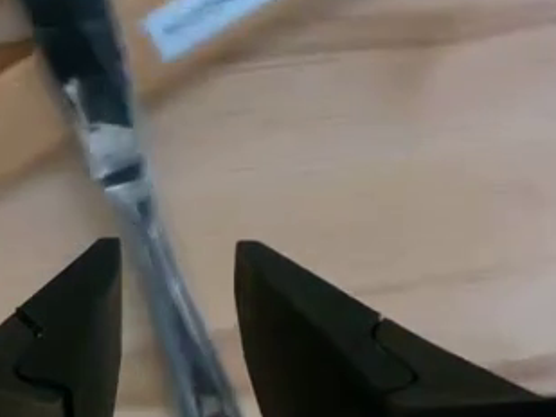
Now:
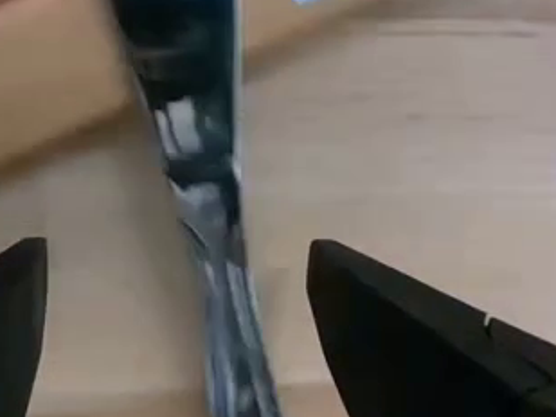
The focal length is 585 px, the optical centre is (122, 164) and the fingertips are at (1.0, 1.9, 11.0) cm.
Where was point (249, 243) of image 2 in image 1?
[165, 223]
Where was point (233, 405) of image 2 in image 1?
[181, 355]
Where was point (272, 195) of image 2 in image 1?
[175, 186]
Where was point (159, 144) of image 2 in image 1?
[93, 164]
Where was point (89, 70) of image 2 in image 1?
[39, 121]
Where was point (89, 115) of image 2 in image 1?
[41, 149]
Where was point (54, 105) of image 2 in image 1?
[20, 145]
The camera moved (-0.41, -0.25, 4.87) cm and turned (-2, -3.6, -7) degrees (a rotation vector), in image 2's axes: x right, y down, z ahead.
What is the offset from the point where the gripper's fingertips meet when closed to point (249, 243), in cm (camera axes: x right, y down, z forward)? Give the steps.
Match in image 1: (165, 223)
Lens distortion: small
With the camera's turn undone = (165, 223) rotated by (2, 3.6, 7) degrees = (196, 210)
Parallax in x = 196 − 249 = -53 px
Pixels from centre = 196 − 122 = 74 px
Depth = (focal length × move right − pixels from centre × move ahead) ÷ parallax = (585 × (-0.41) − 74 × 4.87) ÷ (-53) = (-239.85 − 360.38) ÷ (-53) = -600.23 ÷ (-53) = 11.3 cm
Right of the camera = (x − centre x) × depth ÷ focal length = (249 − 122) × 11.3 ÷ 585 = 2.5 cm
Down from the camera = (y − centre y) × depth ÷ focal length = (243 − 164) × 11.3 ÷ 585 = 1.5 cm
Offset = (right, down, depth) − fingertips = (2.5, 1.5, 11.3) − (1.0, 1.9, 11.0) = (1.5, -0.4, 0.3) cm
Between the fingers? yes
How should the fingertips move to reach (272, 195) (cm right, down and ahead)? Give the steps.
Match in image 1: (175, 186)
Lens distortion: small
With the camera's turn undone = (175, 186) rotated by (2, 3.6, 7) degrees = (210, 174)
Parallax in x = 210 − 272 = -62 px
Pixels from centre = 210 − 122 = 88 px
Depth = (focal length × move right − pixels from centre × move ahead) ÷ parallax = (585 × (-0.41) − 88 × 4.87) ÷ (-62) = (-239.85 − 428.56) ÷ (-62) = -668.41 ÷ (-62) = 10.8 cm
Right of the camera = (x − centre x) × depth ÷ focal length = (272 − 122) × 10.8 ÷ 585 = 2.8 cm
Down from the camera = (y − centre y) × depth ÷ focal length = (195 − 164) × 10.8 ÷ 585 = 0.6 cm
Offset = (right, down, depth) − fingertips = (2.8, 0.6, 10.8) − (1.0, 1.9, 11.0) = (1.8, -1.3, -0.2) cm
Between the fingers? maybe
